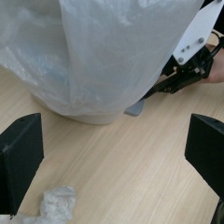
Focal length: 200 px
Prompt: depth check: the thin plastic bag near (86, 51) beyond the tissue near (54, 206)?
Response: no

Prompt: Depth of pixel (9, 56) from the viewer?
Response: ~20.0 cm

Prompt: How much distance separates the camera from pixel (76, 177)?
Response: ~30.7 cm

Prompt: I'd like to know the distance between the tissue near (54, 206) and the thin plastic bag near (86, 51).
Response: ~21.1 cm

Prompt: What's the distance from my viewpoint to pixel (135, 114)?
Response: ~37.8 cm

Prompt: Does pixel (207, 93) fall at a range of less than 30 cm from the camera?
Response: no

